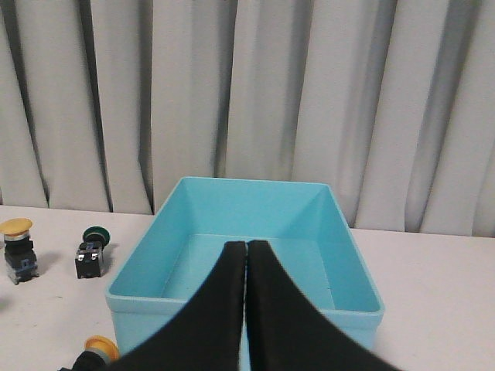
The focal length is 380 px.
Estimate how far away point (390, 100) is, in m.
0.58
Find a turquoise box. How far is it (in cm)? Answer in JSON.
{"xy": [148, 290], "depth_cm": 43.7}
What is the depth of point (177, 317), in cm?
7.3
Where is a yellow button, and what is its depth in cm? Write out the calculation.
Pixel: (17, 247)
Opposite edges: (15, 219), (23, 281)
Span in the image = √((23 - 15)² + (281 - 219)²) = 63 px
Real span ≈ 8.2 cm
Depth = focal length × real span / span in the image = 380 × 8.2 / 63 = 49.5 cm
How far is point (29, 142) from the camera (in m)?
0.65
